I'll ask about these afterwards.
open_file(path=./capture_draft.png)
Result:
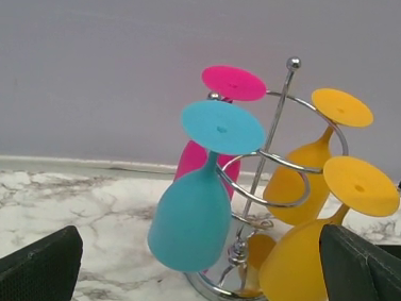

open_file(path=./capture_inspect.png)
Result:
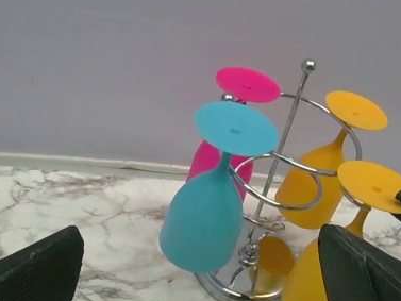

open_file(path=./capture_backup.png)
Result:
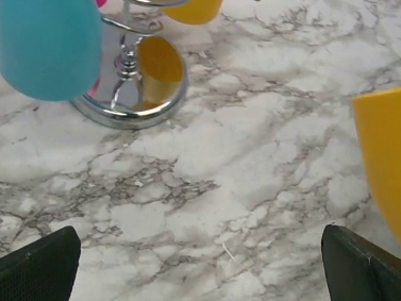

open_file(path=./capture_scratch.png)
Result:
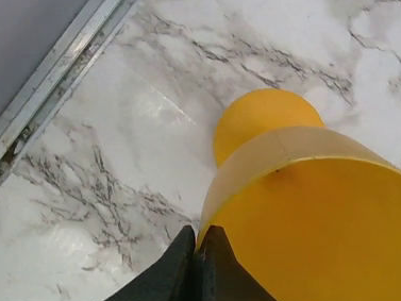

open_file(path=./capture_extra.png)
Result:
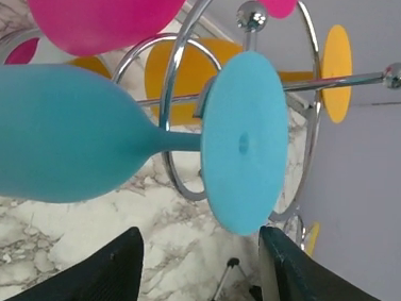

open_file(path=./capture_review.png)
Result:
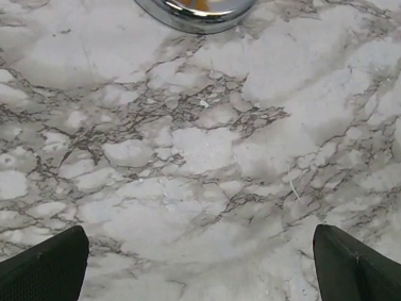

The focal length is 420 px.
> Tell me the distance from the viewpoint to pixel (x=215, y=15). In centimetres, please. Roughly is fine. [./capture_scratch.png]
32 cm
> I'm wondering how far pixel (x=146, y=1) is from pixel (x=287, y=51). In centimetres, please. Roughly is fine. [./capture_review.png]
15 cm
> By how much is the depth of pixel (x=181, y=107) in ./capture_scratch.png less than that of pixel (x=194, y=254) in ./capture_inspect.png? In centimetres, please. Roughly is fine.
10 cm
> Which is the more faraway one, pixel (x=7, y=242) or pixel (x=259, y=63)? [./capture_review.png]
pixel (x=259, y=63)
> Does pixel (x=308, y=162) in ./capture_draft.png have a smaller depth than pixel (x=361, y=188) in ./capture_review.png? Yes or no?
no
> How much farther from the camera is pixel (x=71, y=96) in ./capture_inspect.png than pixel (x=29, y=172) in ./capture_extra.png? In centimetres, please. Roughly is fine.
42 cm
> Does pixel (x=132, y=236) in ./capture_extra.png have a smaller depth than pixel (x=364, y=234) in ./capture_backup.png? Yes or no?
yes
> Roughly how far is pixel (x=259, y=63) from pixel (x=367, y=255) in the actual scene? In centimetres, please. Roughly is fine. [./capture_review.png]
33 cm
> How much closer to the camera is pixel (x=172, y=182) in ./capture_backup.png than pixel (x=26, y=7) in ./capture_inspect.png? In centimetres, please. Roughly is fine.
8 cm
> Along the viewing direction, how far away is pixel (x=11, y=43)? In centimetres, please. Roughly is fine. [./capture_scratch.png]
28 cm
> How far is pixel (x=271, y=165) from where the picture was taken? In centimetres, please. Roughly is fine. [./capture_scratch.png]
13 cm
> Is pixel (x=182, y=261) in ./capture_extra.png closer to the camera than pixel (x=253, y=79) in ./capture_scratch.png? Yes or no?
no
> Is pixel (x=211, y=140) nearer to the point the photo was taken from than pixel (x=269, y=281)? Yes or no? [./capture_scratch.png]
no
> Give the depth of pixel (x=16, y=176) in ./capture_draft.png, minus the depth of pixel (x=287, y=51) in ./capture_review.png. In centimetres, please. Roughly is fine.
20 cm
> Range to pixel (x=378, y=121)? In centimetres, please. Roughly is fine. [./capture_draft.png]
72 cm
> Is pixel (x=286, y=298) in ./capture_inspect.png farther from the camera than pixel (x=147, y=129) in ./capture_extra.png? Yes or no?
yes
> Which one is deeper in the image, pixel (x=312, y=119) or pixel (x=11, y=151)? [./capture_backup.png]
pixel (x=312, y=119)
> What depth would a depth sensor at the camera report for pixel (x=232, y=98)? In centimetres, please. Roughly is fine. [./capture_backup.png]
54 cm
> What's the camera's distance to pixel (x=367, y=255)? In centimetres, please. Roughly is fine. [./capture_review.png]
11 cm
